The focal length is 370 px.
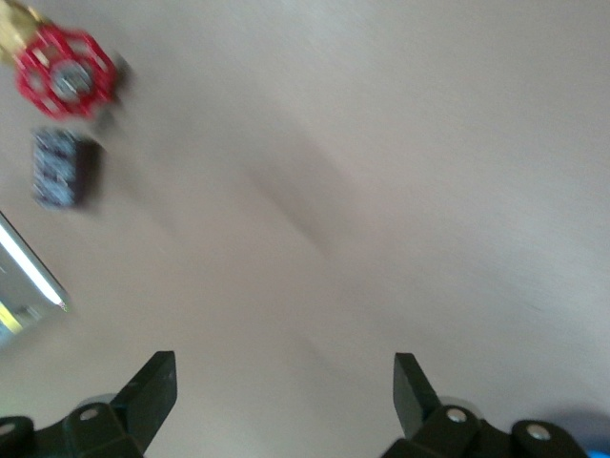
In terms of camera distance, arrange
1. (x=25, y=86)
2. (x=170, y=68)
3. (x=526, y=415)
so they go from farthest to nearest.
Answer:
(x=526, y=415)
(x=170, y=68)
(x=25, y=86)

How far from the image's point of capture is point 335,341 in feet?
0.849

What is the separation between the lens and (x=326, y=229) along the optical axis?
23.7 centimetres

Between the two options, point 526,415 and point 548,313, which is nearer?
point 548,313

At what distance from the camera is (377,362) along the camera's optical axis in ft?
0.847

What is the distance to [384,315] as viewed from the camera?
247mm

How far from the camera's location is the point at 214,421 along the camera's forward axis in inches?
11.72

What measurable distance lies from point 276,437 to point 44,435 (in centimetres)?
22.3

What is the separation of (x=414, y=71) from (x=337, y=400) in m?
0.227

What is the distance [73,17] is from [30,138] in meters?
0.088

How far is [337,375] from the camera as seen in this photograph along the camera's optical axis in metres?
0.267

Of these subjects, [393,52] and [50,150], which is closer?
[393,52]

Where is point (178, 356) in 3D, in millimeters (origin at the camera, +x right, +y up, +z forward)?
(-100, -95, 285)

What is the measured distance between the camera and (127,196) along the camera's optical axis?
0.832ft

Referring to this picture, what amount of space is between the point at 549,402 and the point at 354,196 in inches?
7.54

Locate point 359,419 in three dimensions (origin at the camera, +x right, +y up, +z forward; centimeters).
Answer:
(3.9, -13.9, 27.4)

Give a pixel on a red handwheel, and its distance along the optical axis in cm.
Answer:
(64,76), 20.0 cm

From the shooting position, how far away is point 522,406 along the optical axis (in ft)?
0.819

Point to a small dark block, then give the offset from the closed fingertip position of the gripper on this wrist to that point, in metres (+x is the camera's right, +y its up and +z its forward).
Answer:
(60,170), offset (-0.145, 0.102, 0.066)
